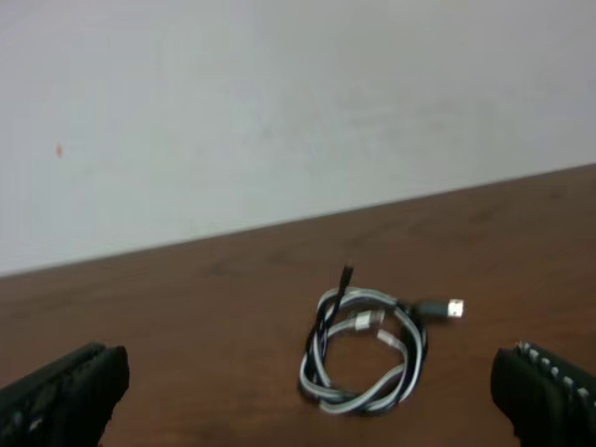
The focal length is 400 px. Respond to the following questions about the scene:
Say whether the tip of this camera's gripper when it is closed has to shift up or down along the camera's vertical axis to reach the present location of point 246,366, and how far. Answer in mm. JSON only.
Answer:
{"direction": "down", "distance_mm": 103}

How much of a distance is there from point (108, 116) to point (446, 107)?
487mm

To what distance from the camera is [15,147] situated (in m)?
0.536

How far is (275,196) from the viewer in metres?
0.628

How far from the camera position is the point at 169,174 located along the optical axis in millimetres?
585

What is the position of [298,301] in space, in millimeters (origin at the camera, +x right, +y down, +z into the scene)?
(1, 89, 466)

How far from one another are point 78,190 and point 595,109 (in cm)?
83.3

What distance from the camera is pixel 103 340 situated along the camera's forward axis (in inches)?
17.60

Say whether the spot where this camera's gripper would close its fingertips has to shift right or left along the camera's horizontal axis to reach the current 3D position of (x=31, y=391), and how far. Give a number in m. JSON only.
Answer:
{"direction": "left", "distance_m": 0.049}

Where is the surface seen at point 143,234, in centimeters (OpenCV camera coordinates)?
(-23.2, 1.6, 61.5)

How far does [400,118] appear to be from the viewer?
61.0 cm

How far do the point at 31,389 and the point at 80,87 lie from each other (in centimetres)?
54.3

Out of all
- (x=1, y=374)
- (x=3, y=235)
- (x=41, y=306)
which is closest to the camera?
(x=1, y=374)

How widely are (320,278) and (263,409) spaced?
19.2 centimetres

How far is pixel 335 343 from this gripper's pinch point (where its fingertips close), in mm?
318

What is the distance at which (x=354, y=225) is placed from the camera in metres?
0.615

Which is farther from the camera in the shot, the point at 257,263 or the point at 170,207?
the point at 170,207

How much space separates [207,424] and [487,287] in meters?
0.321

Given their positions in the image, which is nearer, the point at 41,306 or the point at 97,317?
the point at 97,317

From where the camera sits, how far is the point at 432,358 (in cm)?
36.6

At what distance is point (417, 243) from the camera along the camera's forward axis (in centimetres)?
54.5

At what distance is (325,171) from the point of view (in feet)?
2.049

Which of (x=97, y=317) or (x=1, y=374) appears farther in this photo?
(x=97, y=317)

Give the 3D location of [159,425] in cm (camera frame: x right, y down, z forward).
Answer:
(-11.6, 17.0, 34.1)

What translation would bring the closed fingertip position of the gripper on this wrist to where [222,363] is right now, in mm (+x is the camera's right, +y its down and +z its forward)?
(-75, 102, 300)

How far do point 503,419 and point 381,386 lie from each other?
9.5 centimetres

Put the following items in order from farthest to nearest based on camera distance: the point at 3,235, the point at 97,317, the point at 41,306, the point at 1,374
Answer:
the point at 3,235, the point at 41,306, the point at 97,317, the point at 1,374
